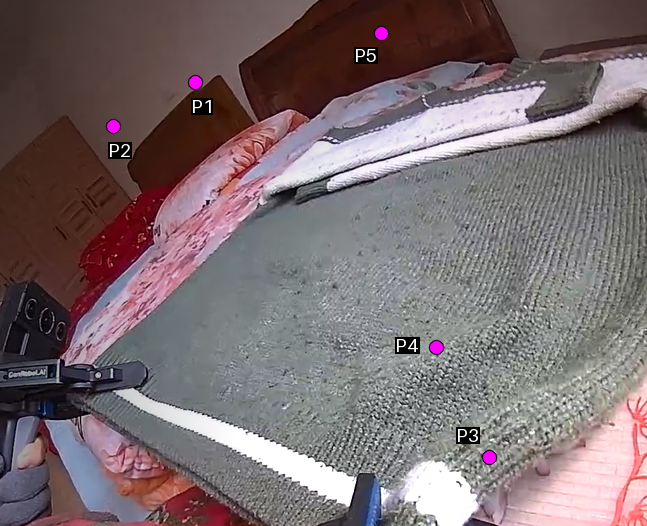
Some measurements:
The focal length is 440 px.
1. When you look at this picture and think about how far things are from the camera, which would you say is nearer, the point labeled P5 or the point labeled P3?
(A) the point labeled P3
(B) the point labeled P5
(A) the point labeled P3
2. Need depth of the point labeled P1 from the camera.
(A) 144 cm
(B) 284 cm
(B) 284 cm
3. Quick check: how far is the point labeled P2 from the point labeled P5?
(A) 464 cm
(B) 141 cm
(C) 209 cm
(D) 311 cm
(D) 311 cm
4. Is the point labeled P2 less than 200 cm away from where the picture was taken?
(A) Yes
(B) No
(B) No
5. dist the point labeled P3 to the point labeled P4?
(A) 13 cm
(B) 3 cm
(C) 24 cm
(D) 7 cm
(D) 7 cm
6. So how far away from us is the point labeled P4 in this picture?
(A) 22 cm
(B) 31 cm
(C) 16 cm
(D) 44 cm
(C) 16 cm
